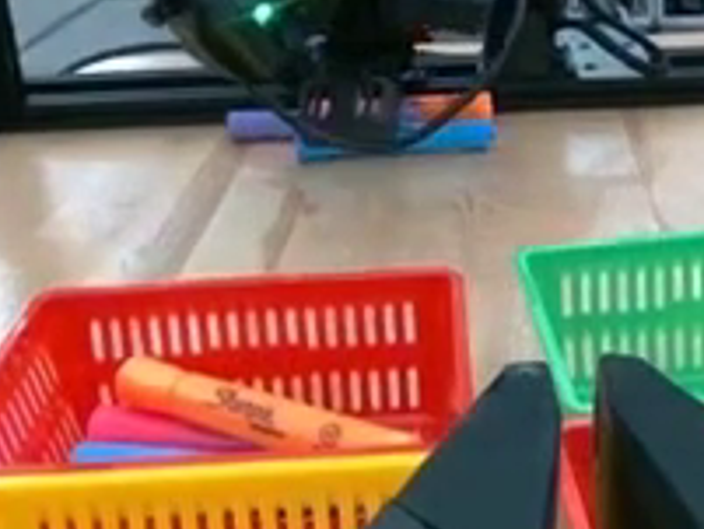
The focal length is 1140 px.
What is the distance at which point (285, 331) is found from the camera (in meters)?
0.438

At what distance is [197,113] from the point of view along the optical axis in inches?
30.62

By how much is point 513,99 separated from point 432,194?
0.143m

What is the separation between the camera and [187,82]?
80.7 centimetres

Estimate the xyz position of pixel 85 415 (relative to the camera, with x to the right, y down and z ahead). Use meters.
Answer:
(-0.093, 0.053, 0.417)

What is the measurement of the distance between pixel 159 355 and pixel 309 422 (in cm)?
7.6

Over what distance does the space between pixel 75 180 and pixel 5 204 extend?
0.046 metres

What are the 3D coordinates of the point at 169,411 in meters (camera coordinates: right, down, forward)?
(-0.063, 0.051, 0.411)

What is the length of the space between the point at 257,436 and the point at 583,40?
45.8cm

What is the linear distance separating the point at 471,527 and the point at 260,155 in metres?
0.655

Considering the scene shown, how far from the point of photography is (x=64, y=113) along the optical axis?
79.2cm

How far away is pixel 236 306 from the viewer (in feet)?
1.431

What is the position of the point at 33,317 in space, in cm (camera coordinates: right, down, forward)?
(-10.8, 1.8, 40.4)

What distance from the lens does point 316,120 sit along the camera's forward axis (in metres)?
0.655

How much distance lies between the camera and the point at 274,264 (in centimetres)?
56.8

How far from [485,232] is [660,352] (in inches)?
6.69

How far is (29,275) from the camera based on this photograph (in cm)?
58.0

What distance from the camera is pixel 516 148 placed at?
686 mm
